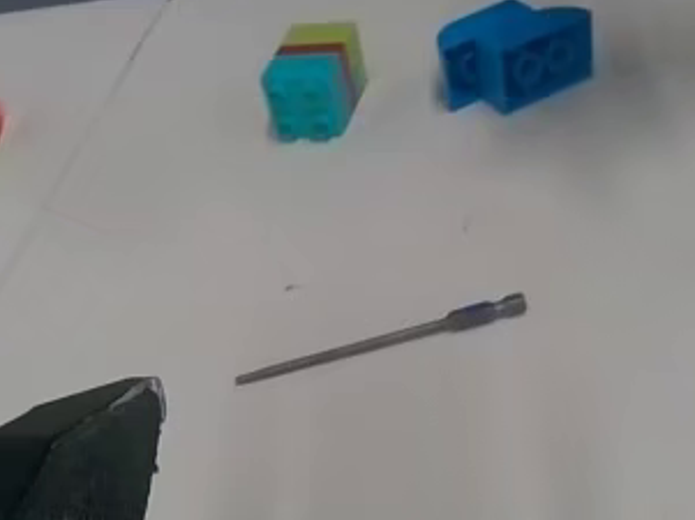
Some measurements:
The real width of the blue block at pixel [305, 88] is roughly 1.4 in.
